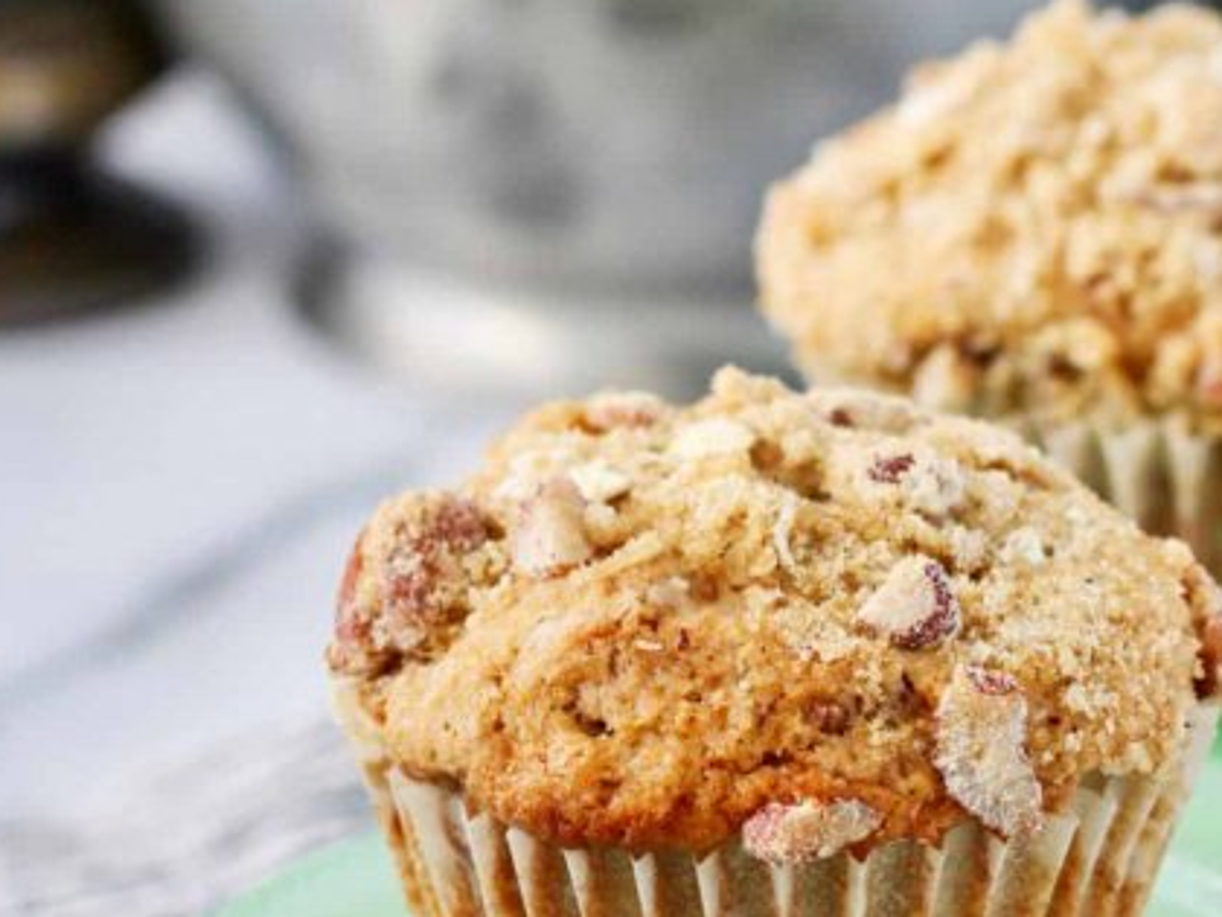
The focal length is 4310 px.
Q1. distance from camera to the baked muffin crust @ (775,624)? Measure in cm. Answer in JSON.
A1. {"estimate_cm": 34.4}

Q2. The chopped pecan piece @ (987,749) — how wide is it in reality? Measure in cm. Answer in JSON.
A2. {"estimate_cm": 0.7}

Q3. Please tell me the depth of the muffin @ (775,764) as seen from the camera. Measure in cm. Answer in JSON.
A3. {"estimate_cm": 33.9}

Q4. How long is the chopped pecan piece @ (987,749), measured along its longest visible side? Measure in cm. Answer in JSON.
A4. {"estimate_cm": 1.4}

